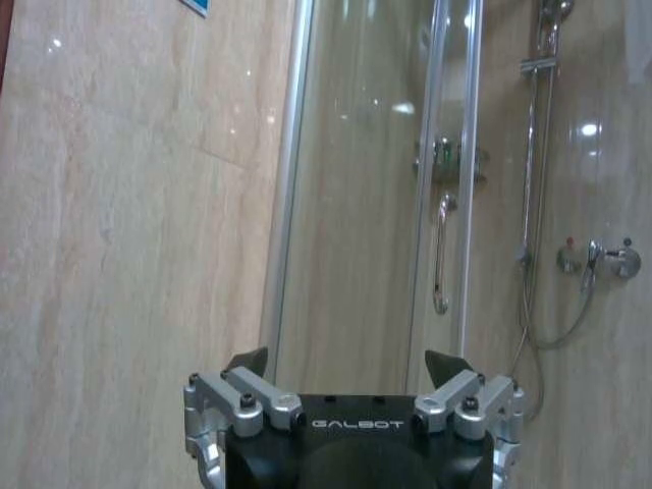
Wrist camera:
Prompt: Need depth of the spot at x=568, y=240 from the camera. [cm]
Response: It's roughly 112.2 cm from the lens.

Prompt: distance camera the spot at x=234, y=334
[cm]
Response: I'd estimate 76.7 cm.

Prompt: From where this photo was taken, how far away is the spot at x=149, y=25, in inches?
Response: The spot at x=149, y=25 sits about 24.4 in away.

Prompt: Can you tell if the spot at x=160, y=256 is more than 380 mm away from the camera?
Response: Yes.

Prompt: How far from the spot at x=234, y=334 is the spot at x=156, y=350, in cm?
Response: Roughly 17.1 cm.

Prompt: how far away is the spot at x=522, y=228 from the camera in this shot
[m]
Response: 1.214 m or so.

